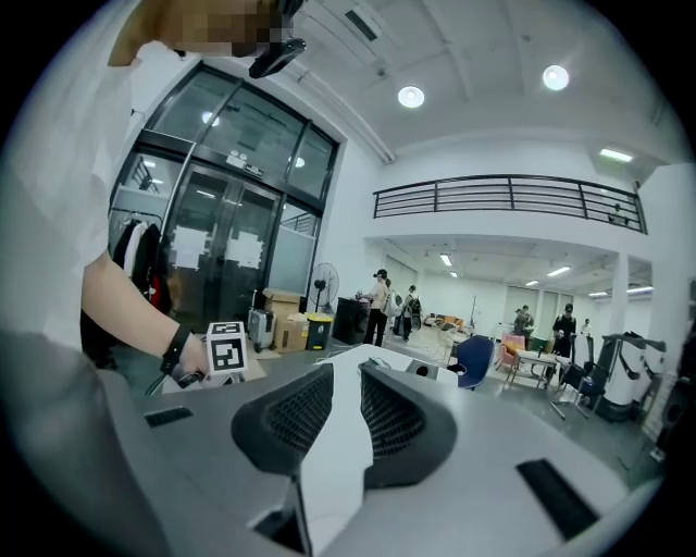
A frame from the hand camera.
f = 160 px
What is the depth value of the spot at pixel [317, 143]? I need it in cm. Around 290.3 cm.
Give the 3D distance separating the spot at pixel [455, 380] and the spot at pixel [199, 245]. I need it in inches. Around 117.7 in.
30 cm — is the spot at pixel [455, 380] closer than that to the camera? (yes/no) No.
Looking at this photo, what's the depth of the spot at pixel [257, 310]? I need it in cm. Around 204.6 cm.
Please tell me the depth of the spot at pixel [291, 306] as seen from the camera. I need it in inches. Around 99.0 in.
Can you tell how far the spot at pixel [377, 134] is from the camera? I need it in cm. Around 312.6 cm.
